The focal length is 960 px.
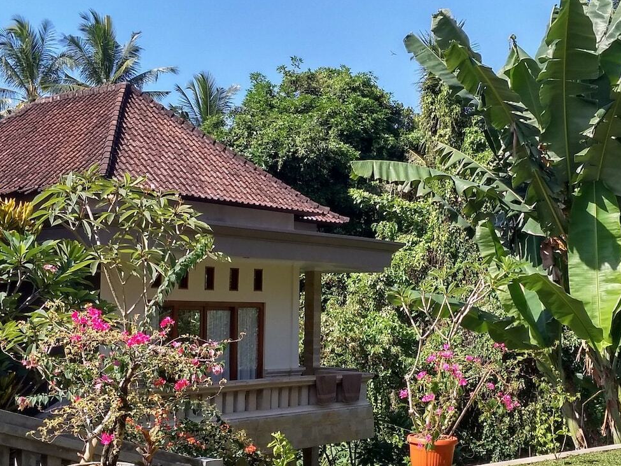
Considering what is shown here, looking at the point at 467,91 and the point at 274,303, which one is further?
the point at 274,303

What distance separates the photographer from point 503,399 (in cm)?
1223

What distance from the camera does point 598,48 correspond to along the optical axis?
15.8 m

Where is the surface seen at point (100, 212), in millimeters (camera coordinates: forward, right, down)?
(13581, -2944, -276)

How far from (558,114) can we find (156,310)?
749 centimetres

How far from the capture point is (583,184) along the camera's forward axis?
51.3ft

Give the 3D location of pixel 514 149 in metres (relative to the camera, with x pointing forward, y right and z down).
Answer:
(16.08, 3.40, -1.39)

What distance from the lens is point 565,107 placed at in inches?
586

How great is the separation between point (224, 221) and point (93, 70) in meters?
27.3

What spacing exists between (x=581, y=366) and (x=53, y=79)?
3197 centimetres

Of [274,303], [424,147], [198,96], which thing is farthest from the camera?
[198,96]

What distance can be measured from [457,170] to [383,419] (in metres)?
7.00

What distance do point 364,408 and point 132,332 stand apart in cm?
1045

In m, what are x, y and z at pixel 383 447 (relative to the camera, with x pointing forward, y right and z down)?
(22.37, 1.72, 5.02)

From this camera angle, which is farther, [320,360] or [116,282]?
[320,360]

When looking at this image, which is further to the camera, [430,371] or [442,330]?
[442,330]

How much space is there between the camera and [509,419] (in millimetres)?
19655

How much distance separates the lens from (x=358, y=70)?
115 feet

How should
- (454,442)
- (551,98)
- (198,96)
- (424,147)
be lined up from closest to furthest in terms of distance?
1. (454,442)
2. (551,98)
3. (424,147)
4. (198,96)

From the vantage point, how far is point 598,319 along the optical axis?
15.0 meters

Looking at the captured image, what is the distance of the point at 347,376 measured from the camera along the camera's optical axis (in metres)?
18.6

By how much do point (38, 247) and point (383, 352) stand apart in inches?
457

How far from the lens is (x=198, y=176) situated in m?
18.5
